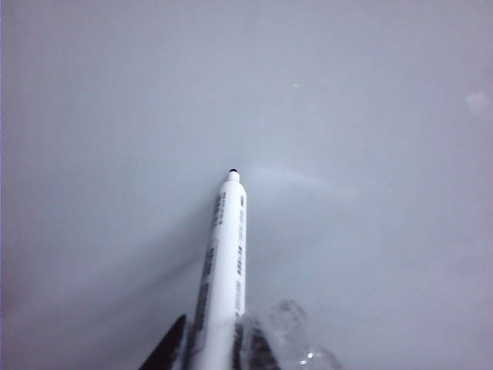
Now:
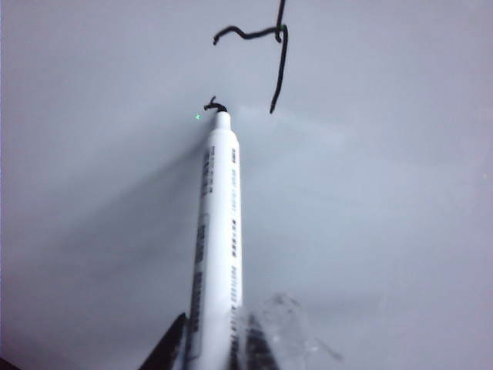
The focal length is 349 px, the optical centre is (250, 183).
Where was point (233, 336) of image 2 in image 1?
moved
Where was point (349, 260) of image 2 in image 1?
out of view
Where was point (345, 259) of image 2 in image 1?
out of view
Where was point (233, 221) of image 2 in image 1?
moved
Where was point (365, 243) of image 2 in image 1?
out of view
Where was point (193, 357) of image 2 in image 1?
on the gripper
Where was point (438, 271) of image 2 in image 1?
out of view
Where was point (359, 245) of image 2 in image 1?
out of view
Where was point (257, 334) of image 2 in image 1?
on the gripper
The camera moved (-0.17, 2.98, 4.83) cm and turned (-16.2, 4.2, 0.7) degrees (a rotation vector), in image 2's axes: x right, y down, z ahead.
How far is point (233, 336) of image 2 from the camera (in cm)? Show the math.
Same point in image 1: it moved, so can't triangulate
Depth ~ 8.9 cm
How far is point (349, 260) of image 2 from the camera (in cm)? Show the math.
Same point in image 1: out of view, so can't triangulate
Depth ~ 17.1 cm
